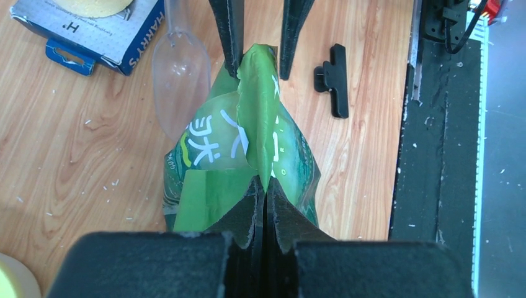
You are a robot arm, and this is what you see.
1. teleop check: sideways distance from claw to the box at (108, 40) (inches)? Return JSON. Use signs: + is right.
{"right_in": -6.5}
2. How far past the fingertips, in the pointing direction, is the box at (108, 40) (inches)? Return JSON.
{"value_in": 7.2}
